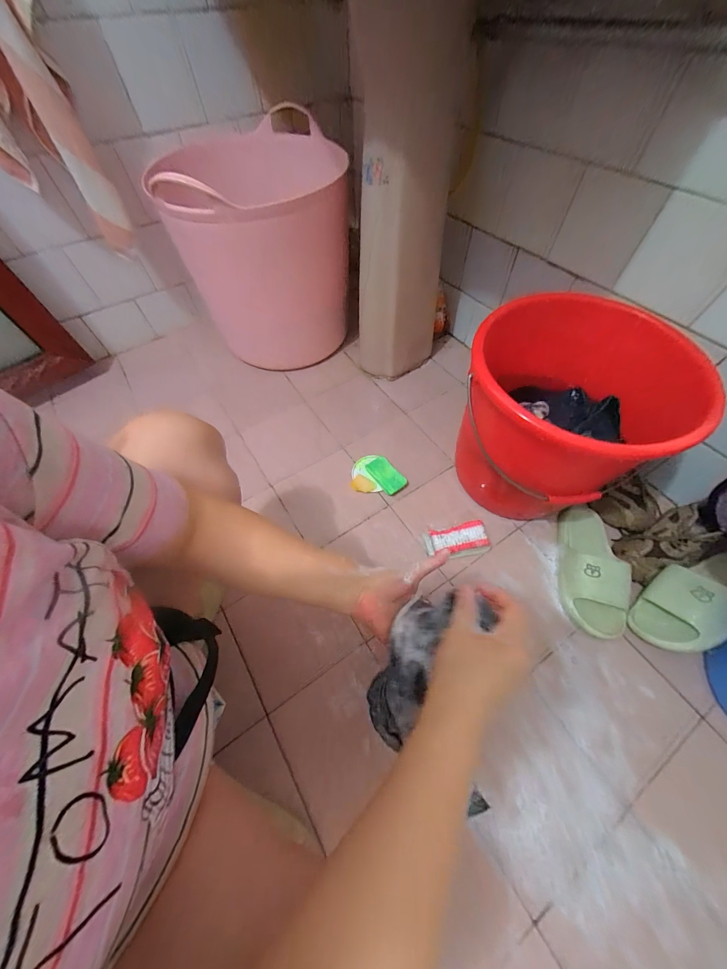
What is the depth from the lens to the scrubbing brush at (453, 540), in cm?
65.9
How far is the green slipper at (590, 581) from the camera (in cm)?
60.7
